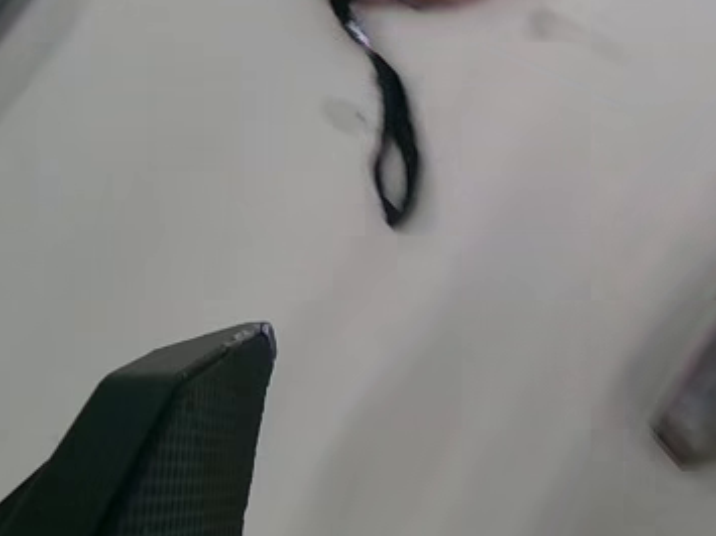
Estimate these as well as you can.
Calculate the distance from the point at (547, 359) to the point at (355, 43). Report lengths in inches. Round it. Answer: roughly 4 in
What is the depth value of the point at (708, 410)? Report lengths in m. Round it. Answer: roughly 0.14 m
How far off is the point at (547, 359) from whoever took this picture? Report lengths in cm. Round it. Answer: roughly 17 cm
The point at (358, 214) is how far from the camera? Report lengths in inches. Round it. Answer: roughly 8 in
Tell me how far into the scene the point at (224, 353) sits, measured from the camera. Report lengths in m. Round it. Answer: roughly 0.09 m
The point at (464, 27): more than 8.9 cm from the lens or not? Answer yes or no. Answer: yes
